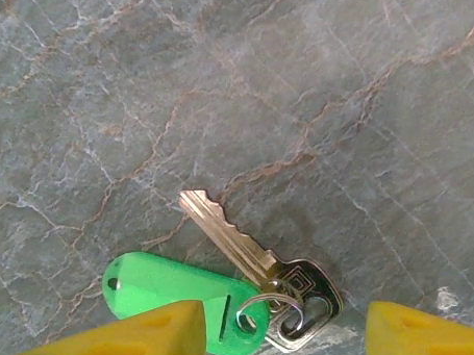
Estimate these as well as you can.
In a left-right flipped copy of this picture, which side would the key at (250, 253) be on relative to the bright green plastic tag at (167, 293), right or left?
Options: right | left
left
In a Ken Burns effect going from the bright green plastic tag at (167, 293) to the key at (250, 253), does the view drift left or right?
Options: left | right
right
